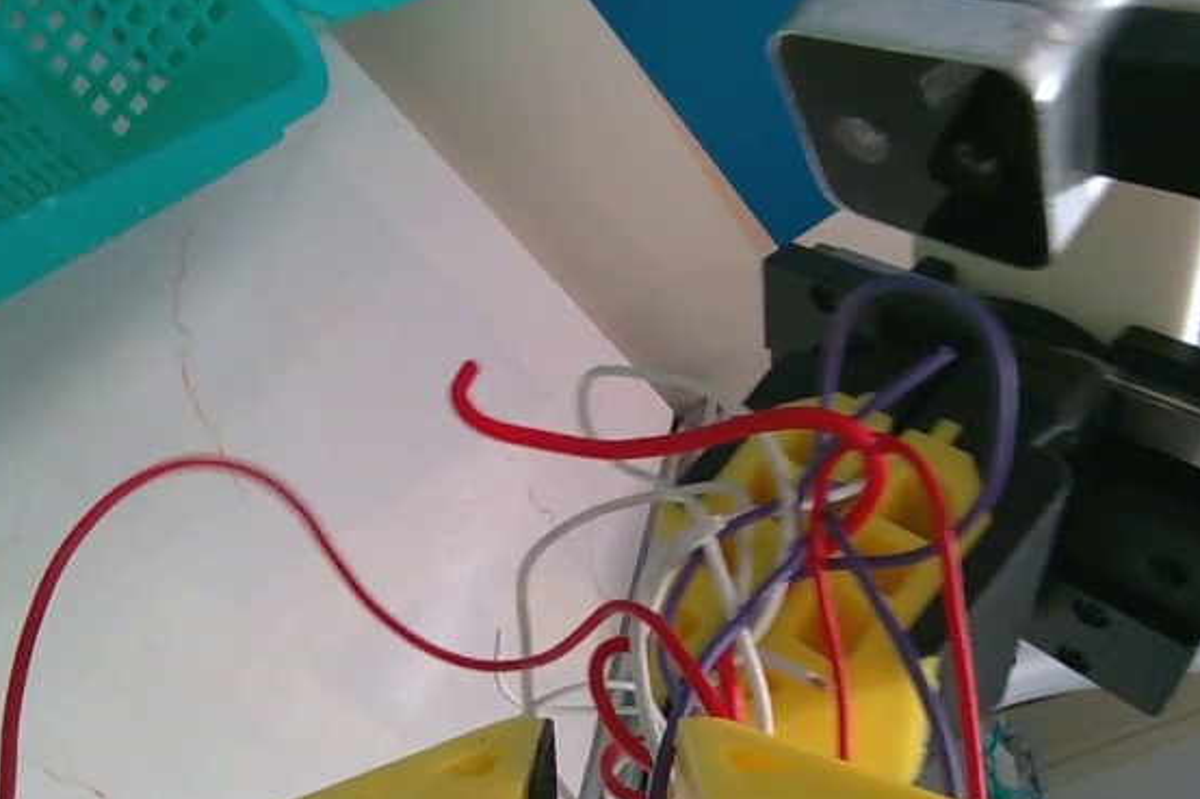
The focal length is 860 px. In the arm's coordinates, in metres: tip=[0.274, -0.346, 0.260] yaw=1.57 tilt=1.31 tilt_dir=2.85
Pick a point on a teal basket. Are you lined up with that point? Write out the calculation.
Teal basket: at (100, 66)
Where the gripper would land if it went straight down: below the image
Offset right in the image: about -0.102 m
Offset up in the image: about 0.316 m
Image right, in the arm's axes = (cos(yaw), sin(yaw)) = (cos(1.57), sin(1.57)) = (0.001, 1.000)
Image up, in the arm's axes = (-sin(yaw), cos(yaw)) = (-1.000, 0.001)
Move = offset right * image right + offset up * image up = -0.102 * (0.001, 1.000) + 0.316 * (-1.000, 0.001) = (-0.316, -0.102) m
Target = tip + move = (0.274, -0.346) + (-0.316, -0.102) = (-0.042, -0.448) m
Distance to move = sqrt((-0.316)^2 + (-0.102)^2) = 0.332 m
Lined up (within 0.02 m)? 0.332 >= 0.02, so no
